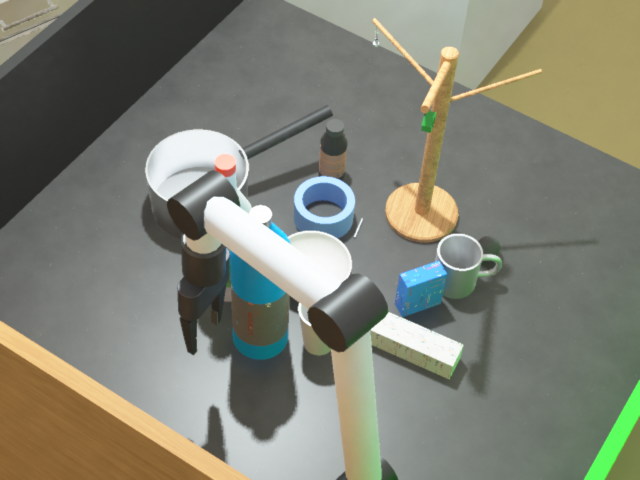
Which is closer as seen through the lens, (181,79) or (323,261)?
(323,261)

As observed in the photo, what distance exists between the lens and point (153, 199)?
75.21 inches

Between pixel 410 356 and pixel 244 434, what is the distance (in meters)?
0.287

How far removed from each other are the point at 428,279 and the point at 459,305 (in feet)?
0.345

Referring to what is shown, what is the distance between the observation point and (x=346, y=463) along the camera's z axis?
4.833ft

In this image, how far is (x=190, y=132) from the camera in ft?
6.447

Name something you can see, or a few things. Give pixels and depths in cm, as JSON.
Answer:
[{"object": "box", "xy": [420, 288], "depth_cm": 181.7}, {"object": "bottle", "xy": [333, 151], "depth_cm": 195.9}]

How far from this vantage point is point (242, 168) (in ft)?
6.461

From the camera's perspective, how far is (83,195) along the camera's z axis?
1991 millimetres

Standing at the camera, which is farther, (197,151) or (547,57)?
(547,57)

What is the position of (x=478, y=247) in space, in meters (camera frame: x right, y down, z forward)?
(0.256, 0.012, 1.863)

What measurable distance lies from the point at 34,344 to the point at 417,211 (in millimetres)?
929

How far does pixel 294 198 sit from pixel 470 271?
1.066ft

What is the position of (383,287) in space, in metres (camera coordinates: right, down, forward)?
(0.104, 0.078, 1.900)

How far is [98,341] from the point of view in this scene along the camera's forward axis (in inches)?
71.47

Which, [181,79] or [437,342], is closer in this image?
[437,342]

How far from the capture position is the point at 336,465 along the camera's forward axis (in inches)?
67.07

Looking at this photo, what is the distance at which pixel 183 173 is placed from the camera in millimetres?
2025
